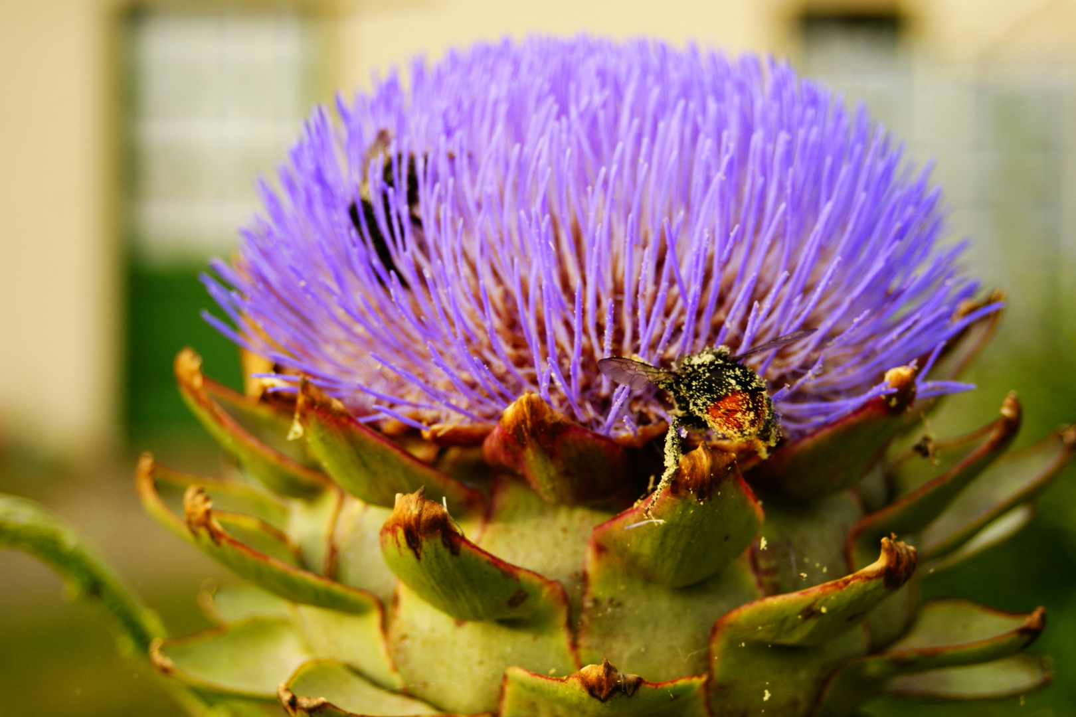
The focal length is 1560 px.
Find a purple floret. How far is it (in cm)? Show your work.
Location: (594, 237)
Opposite edges: (218, 263), (960, 247)
Apparent size = √((960 - 218)² + (263 - 247)²) = 742 px
Actual size ≈ 9.0 cm
Distance = focal length · actual size / apparent size = 1560 · 9.0 / 742 = 18.9 cm
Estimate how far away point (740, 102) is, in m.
0.193
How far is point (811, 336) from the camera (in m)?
0.188
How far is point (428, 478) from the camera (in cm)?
18.2
